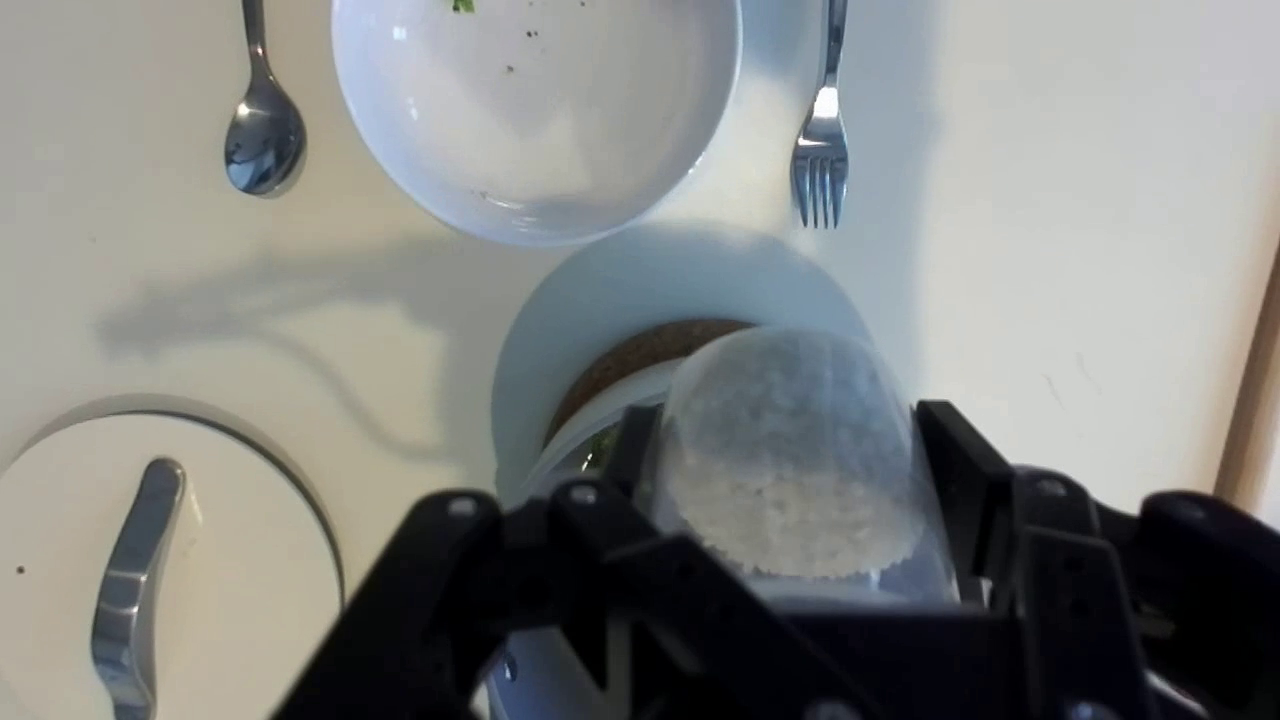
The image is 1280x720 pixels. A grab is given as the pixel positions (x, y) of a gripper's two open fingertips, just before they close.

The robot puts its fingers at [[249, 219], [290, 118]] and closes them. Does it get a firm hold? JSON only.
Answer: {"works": false, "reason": "slips"}

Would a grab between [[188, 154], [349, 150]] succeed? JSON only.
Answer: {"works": true}

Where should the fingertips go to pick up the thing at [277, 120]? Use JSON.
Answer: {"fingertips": [[211, 143], [325, 143]]}

